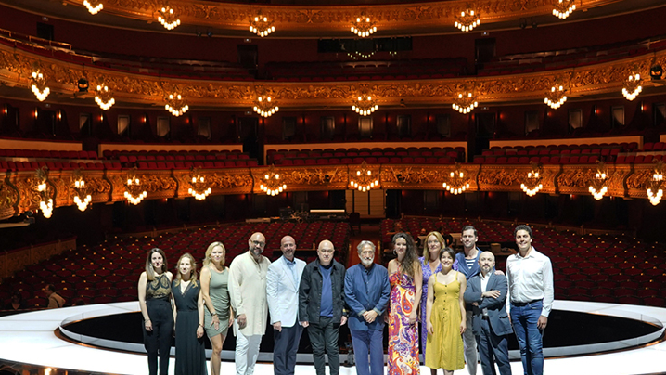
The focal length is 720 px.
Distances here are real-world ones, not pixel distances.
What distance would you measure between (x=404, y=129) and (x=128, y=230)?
13359 millimetres

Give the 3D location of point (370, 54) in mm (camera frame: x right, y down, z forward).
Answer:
(1803, -6308, 34250)

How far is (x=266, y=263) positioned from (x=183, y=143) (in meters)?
25.7

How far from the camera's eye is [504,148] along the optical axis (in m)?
30.3

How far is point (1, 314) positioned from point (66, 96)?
14142 millimetres

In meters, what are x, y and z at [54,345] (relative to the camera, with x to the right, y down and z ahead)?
(-3.88, 2.21, 10.11)

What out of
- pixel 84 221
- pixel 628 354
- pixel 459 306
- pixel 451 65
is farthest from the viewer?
pixel 451 65

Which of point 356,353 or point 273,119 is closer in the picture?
point 356,353

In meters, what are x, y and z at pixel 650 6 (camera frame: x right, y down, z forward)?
(12.10, -6.90, 27.03)

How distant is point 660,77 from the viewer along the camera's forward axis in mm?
21038

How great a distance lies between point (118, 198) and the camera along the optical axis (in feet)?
78.3

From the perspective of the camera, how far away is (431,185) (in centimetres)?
2946

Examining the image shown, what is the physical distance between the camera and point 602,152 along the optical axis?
25326mm

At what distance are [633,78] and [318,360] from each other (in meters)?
19.3

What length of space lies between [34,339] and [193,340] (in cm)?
445

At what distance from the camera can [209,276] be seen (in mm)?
7005

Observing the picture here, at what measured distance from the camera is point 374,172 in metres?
29.8

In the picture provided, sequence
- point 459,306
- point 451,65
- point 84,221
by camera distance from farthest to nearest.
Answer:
point 451,65 → point 84,221 → point 459,306

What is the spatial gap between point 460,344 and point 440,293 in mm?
522

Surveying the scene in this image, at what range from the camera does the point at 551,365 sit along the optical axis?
8593 mm

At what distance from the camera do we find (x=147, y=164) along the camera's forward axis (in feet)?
88.5

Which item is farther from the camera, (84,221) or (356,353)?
(84,221)

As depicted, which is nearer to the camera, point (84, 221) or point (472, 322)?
point (472, 322)
